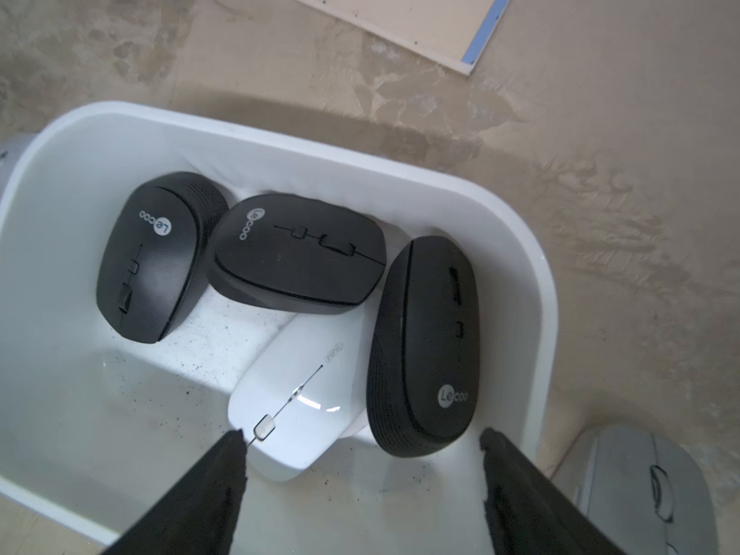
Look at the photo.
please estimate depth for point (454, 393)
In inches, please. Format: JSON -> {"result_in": 5.5}
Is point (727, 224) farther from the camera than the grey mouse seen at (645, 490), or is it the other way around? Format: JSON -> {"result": "point (727, 224)"}
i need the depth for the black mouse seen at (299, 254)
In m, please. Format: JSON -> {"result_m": 0.149}
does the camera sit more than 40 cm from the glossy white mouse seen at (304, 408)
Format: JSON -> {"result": false}
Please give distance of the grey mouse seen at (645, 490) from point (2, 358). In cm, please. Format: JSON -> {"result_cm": 30.2}
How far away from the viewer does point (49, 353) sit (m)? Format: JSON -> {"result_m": 0.166}
